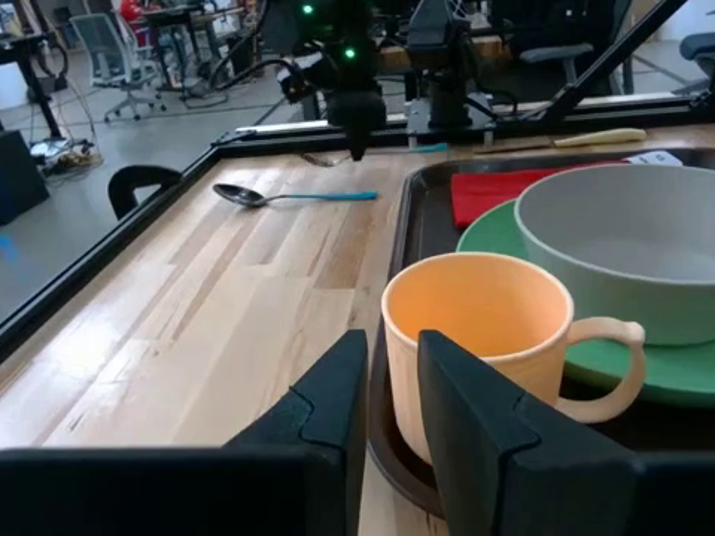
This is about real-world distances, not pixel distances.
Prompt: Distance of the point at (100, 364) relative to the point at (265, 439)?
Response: They're about 350 mm apart.

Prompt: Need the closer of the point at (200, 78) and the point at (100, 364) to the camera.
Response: Closer: the point at (100, 364)

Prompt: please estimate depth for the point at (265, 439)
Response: 61 mm or so.

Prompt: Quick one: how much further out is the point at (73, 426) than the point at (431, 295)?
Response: 53 mm farther.

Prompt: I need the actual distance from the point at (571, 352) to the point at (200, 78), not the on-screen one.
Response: I'd say 5748 mm.

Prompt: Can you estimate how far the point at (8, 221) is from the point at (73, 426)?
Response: Roughly 3524 mm.

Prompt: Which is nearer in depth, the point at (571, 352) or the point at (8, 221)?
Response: It's the point at (571, 352).

